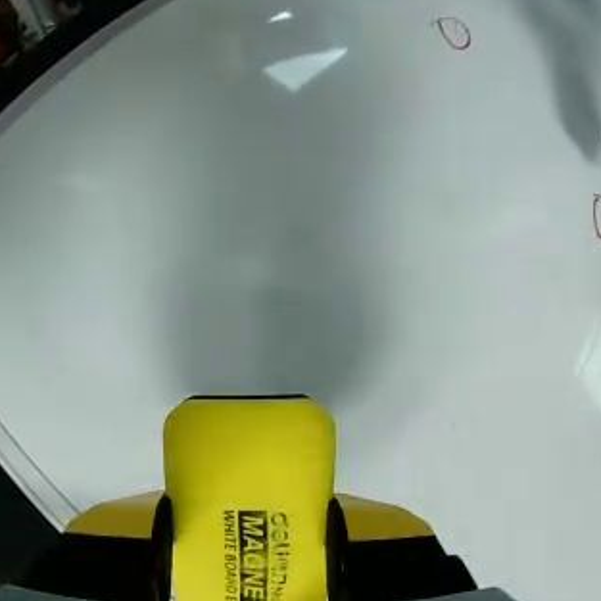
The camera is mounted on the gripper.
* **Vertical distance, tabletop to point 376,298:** 0.0 inches.
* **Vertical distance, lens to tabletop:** 7.1 inches.
